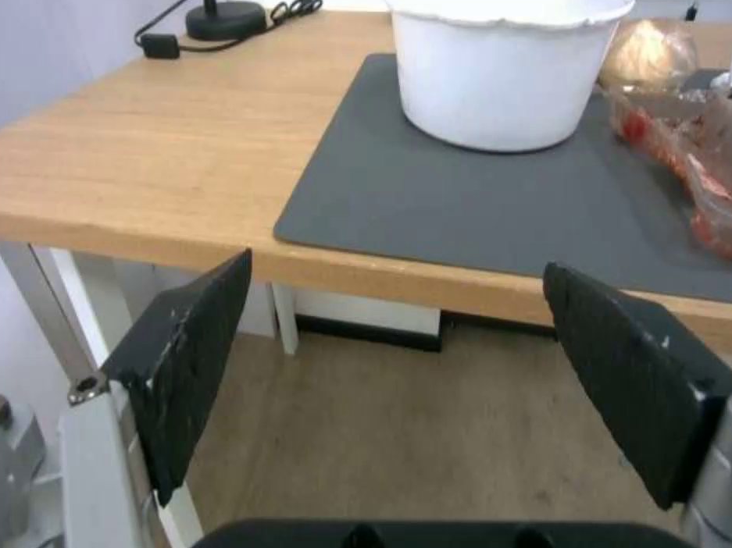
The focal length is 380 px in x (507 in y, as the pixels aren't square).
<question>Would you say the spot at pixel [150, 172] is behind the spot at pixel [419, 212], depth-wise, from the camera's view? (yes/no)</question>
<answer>Yes.</answer>
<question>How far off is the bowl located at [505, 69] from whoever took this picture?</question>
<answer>12.1 inches.</answer>
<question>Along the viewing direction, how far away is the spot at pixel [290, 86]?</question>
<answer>19.4 inches.</answer>
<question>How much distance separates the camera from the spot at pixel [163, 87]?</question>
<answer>19.6 inches.</answer>
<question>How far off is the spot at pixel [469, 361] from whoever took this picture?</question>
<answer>47.6 inches.</answer>
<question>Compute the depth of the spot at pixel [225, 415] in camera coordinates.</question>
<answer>44.5 inches.</answer>
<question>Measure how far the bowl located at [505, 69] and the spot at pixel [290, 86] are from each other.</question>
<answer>11.3 inches.</answer>
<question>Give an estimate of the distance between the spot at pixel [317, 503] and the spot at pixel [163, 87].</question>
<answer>30.8 inches.</answer>
